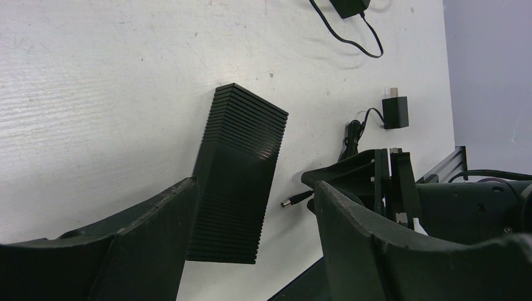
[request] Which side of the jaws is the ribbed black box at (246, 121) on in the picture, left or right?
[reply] left
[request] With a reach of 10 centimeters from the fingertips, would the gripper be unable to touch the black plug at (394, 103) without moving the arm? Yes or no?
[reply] yes
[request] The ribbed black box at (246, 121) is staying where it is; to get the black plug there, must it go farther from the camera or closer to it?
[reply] closer
